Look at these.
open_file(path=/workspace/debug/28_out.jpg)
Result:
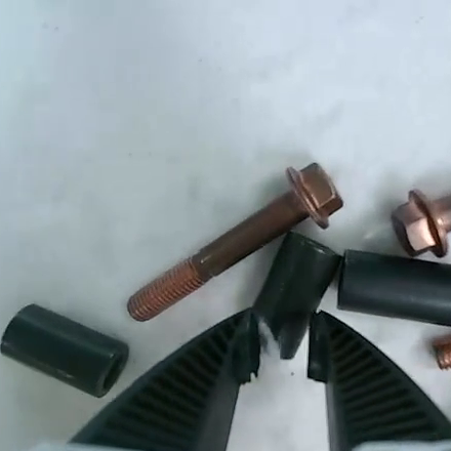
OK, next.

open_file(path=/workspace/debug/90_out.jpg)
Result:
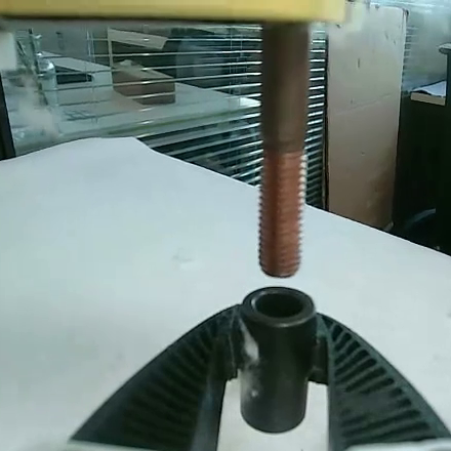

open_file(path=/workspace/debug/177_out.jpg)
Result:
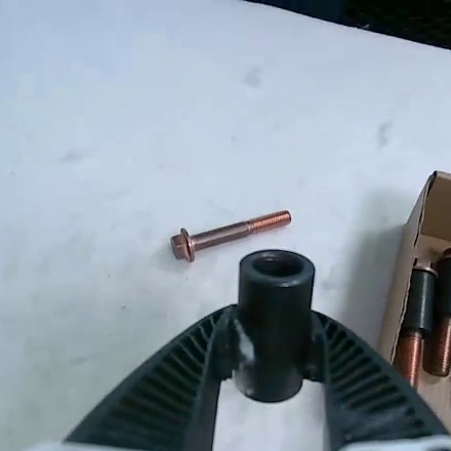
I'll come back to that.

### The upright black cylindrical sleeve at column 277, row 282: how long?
4.3 cm

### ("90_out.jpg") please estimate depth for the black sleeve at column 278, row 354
11.9 cm

